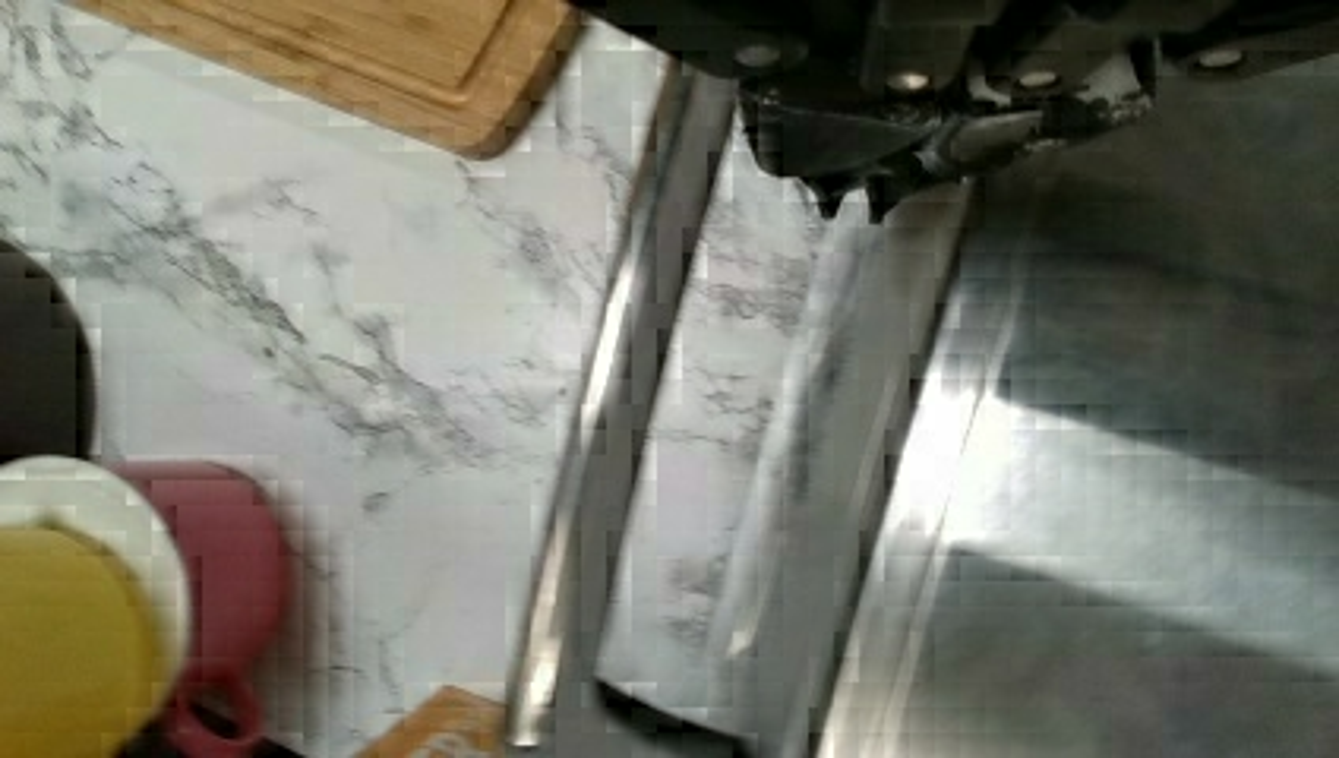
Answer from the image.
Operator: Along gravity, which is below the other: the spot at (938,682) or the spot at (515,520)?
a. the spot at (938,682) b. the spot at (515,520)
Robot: b
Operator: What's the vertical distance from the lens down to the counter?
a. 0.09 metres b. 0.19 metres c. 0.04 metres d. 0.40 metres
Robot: d
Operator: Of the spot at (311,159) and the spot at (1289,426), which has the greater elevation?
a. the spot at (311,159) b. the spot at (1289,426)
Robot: b
